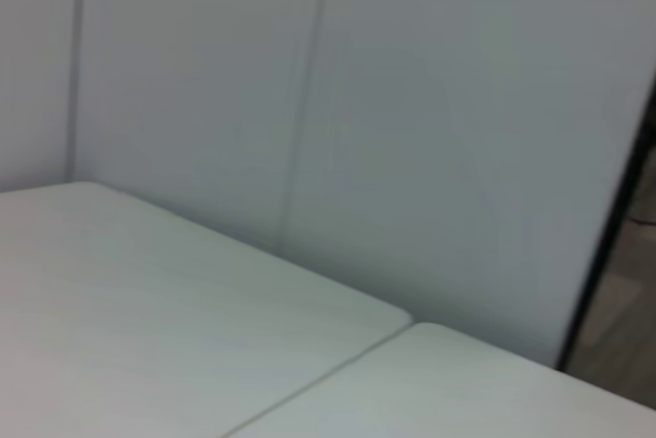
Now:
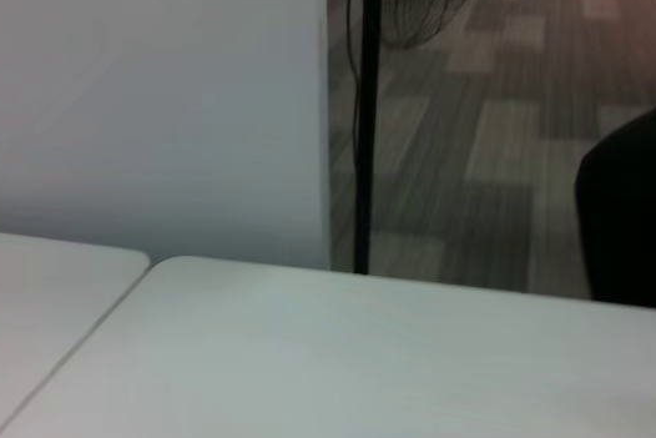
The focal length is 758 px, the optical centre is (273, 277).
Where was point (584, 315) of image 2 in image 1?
out of view
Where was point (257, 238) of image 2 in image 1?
[500, 329]
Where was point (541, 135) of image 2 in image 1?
out of view
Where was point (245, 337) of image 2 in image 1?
[485, 392]
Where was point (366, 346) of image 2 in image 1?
[585, 430]
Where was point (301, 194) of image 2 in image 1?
[552, 304]
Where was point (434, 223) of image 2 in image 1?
hidden
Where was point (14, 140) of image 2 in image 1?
[335, 201]
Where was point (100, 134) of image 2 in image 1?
[403, 214]
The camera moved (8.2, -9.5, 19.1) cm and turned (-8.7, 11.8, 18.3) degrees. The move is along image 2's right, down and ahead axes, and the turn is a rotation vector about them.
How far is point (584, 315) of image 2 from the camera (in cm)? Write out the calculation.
Same point in image 1: out of view, so can't triangulate
Depth ~ 59.5 cm
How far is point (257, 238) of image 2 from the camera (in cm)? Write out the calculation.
Same point in image 1: (500, 329)
Lens distortion: small
With the camera's turn undone = (500, 329) rotated by (8.7, -11.8, -18.3) degrees = (327, 168)
Shift in x = 327 - 257 = 70 px
Pixels from centre = 327 - 273 = 54 px
Depth = (focal length * move right - pixels from centre * move ahead) / shift = (758 * 8.2 - 54 * 19.1) / 70 = (6215.6 - 1031.4) / 70 = 5184.2 / 70 = 74.1 cm
